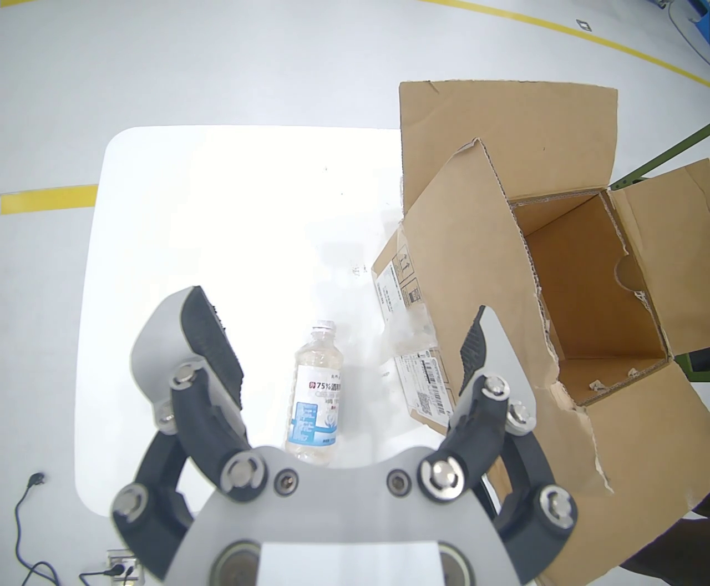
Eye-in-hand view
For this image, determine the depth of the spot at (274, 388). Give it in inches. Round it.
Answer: 16 inches
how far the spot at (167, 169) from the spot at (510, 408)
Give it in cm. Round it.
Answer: 56 centimeters
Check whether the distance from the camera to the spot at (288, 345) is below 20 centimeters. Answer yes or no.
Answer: No
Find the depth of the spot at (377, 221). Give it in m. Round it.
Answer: 0.49 meters
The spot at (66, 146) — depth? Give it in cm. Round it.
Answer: 43 centimeters
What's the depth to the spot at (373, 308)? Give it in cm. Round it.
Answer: 46 centimeters
